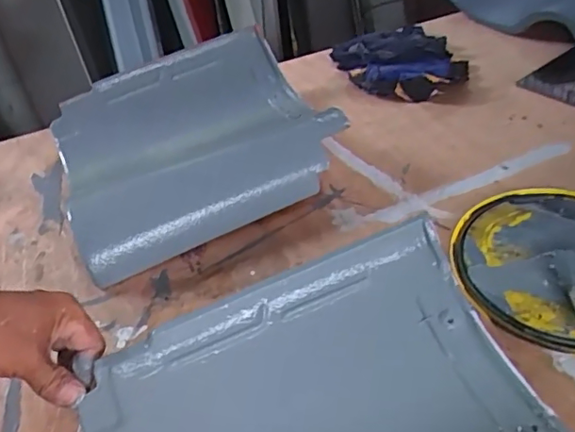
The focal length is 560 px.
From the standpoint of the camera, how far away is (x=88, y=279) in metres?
0.560

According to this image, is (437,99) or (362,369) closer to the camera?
(362,369)

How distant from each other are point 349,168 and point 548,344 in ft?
0.949

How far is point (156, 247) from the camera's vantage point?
57.4cm

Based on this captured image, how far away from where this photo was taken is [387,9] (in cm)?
169.1

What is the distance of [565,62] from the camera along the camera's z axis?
0.789 metres

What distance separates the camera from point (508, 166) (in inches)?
24.90

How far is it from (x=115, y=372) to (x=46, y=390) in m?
0.054

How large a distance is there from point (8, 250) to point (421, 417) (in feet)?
1.539

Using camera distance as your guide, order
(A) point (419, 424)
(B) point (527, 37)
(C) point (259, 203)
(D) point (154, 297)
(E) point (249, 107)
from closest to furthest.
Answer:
1. (A) point (419, 424)
2. (D) point (154, 297)
3. (C) point (259, 203)
4. (E) point (249, 107)
5. (B) point (527, 37)

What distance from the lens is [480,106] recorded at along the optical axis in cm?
73.1

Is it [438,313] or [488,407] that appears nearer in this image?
[488,407]

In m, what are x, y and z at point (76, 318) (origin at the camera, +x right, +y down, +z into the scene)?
(-0.168, 0.082, 0.443)

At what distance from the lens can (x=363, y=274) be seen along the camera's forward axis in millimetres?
455

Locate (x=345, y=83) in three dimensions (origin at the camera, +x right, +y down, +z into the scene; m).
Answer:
(0.083, -0.190, 0.797)

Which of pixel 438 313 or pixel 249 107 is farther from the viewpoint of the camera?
pixel 249 107

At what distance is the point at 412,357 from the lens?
1.429 ft

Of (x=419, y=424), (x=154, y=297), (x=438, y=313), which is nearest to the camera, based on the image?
(x=419, y=424)

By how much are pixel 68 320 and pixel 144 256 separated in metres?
0.140

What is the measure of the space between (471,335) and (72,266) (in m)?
0.403

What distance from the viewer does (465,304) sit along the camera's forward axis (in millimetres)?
460

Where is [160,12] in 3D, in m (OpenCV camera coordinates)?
(-0.392, -0.628, 1.717)

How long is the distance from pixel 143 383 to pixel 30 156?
44.7cm
